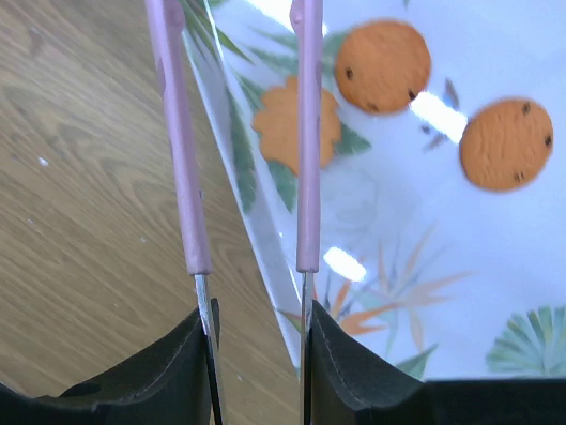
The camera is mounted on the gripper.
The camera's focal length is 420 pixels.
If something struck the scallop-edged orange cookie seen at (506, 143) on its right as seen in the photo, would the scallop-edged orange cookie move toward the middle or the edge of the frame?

the middle

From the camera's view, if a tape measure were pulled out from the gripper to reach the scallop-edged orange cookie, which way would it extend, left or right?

right

